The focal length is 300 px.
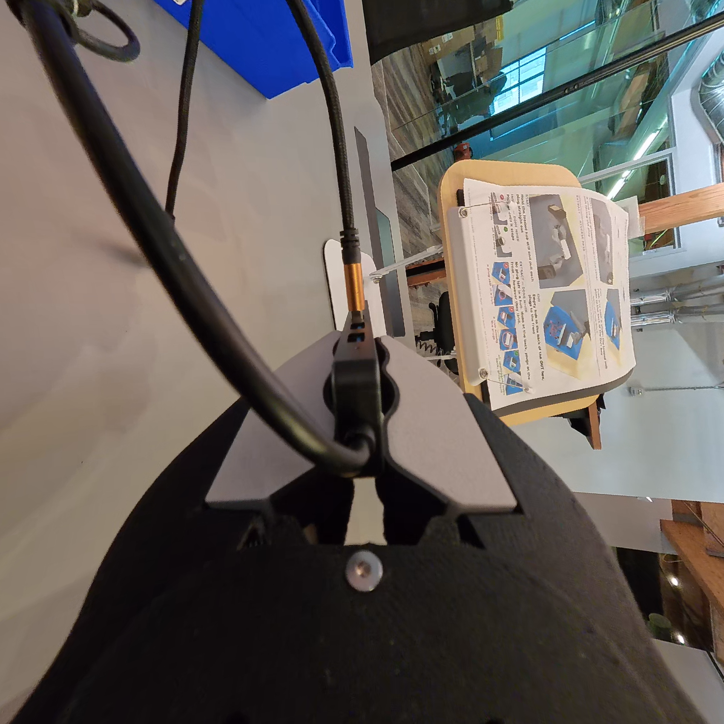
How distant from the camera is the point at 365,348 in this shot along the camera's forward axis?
86 millimetres

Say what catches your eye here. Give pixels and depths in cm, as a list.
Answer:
- orange plug (354, 284): 11.5 cm
- printed sheet (548, 293): 41.1 cm

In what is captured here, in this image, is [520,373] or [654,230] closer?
[520,373]

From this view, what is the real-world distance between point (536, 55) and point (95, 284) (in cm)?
671.3

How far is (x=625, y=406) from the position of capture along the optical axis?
381.2 centimetres

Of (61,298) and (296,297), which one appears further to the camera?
(296,297)

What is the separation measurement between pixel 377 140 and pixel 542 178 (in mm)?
390

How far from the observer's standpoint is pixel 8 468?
0.144m

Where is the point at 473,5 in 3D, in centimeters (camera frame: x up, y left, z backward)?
(103.0, -32.3, -87.8)

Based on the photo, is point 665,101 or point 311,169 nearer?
point 311,169

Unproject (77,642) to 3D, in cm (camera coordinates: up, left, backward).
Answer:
(-4.1, 4.2, -4.5)

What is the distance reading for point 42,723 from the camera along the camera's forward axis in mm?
38

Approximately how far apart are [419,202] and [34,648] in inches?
167.56

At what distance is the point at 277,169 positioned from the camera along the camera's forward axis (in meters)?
0.344

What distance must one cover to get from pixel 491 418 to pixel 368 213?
0.556 meters

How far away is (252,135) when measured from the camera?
313mm

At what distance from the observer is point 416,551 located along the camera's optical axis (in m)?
0.052

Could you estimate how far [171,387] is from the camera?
0.703ft
